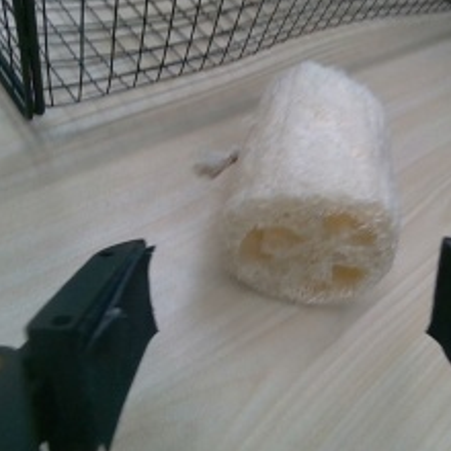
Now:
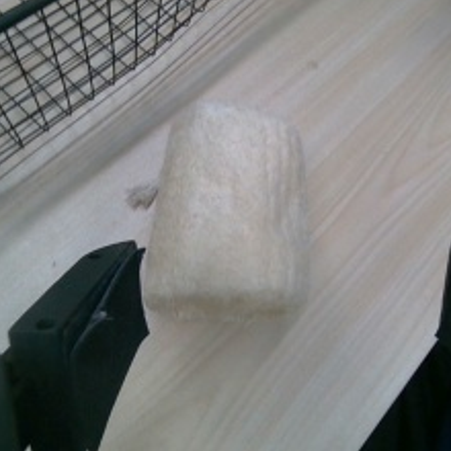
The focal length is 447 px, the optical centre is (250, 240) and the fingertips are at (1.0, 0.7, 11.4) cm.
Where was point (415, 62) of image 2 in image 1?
out of view
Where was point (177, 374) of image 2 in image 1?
[221, 346]
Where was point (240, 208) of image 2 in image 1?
[348, 138]
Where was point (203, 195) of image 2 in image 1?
[308, 124]
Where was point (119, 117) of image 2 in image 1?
[197, 101]
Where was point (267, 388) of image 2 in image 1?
[322, 387]
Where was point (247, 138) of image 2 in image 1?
[350, 92]
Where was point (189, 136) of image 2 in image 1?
[294, 82]
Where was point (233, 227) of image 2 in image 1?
[337, 148]
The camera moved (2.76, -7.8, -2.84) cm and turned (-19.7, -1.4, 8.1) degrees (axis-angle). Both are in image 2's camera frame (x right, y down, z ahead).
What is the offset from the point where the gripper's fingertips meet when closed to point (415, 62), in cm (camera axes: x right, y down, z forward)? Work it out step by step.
Same point in image 1: out of view, so can't triangulate
Depth by eye ≈ 27.0 cm
Right of the camera = (x − centre x) × depth ÷ focal length = (415 − 250) × 27.0 ÷ 447 = 10.0 cm
Down from the camera = (y − centre y) × depth ÷ focal length = (62 − 240) × 27.0 ÷ 447 = -10.8 cm
Offset = (right, down, depth) − fingertips = (10.0, -10.8, 27.0) − (1.0, 0.7, 11.4) = (9.0, -11.5, 15.6) cm
If I closed now, would that point be between the fingertips? no
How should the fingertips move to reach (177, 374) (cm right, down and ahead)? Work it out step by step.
Same point in image 1: (221, 346)
Lens distortion: small
Without the rotation = (221, 346) rotated by (19.7, 1.4, -8.1) degrees = (237, 193)
Shift in y = 193 − 374 = -181 px
Pixels from centre = 193 − 240 = -47 px
Depth = (focal length × move down − pixels from centre × move ahead) ÷ shift = (447 × (-7.8) − (-47) × (-2.84)) ÷ (-181) = (-3486.6 − 133.48) ÷ (-181) = -3620.08 ÷ (-181) = 20.0 cm
Right of the camera = (x − centre x) × depth ÷ focal length = (177 − 250) × 20.0 ÷ 447 = -3.3 cm
Down from the camera = (y − centre y) × depth ÷ focal length = (374 − 240) × 20.0 ÷ 447 = 6.0 cm
Offset = (right, down, depth) − fingertips = (-3.3, 6.0, 20.0) − (1.0, 0.7, 11.4) = (-4.3, 5.3, 8.6) cm
If I closed now, would that point be between the fingertips? no
